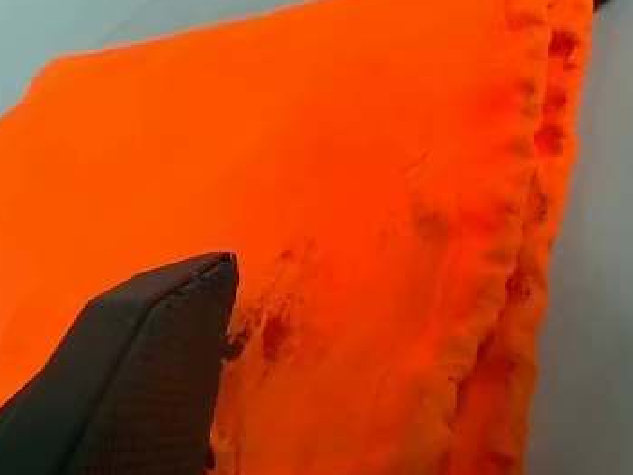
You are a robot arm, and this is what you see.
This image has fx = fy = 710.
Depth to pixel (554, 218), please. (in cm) approx. 11.6 cm
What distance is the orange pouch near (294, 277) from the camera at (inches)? approx. 4.9 in
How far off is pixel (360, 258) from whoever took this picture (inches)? approx. 4.7 in
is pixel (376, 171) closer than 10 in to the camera yes
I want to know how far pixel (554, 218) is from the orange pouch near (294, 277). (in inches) approx. 1.8 in
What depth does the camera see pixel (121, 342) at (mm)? approx. 73 mm
